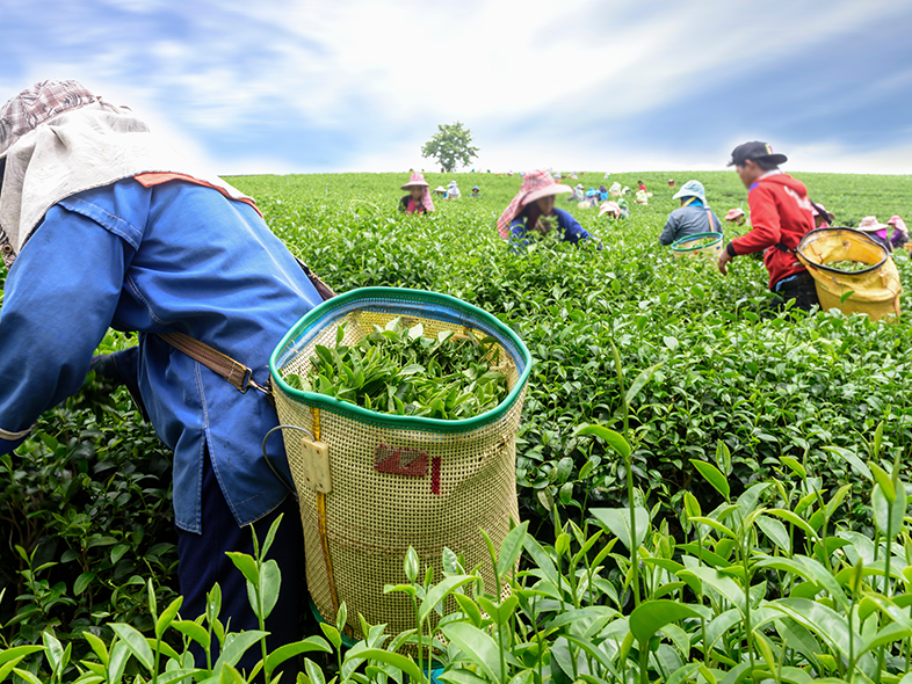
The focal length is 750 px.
### So which is further, the blue trousers or the wide-brim hat at (5,137)? Use a full sentence.
Of the blue trousers and the wide-brim hat at (5,137), the one sitting further away is the wide-brim hat.

### So which is further, the sun hat with cloth flap at (63,161) or the surface at (131,448)? Use a full sentence.
Of the sun hat with cloth flap at (63,161) and the surface at (131,448), the one sitting further away is the surface at (131,448).

### So which is further, the surface at (197,300) or the woven wicker basket at (396,461)? Use a full sentence.
Of the surface at (197,300) and the woven wicker basket at (396,461), the one sitting further away is the surface at (197,300).

### What's the depth of the surface at (352,420) in this frame? Use a full sentence.
From the viewpoint of this photo, the surface at (352,420) is 3.3ft away.

### Work out how far the blue sleeve at (45,328) is from the camera's viewpoint. Use a full sentence.
The scene depth at the blue sleeve at (45,328) is 3.7ft.

